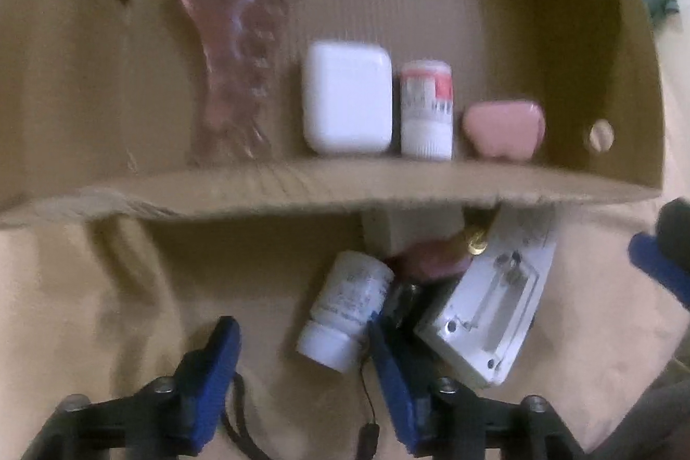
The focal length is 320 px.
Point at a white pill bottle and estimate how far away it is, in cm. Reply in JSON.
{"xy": [356, 288], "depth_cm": 12.1}
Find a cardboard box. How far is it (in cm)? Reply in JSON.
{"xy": [78, 116], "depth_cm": 8.7}
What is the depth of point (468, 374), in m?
0.11
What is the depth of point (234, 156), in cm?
13.8
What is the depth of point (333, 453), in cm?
12.4
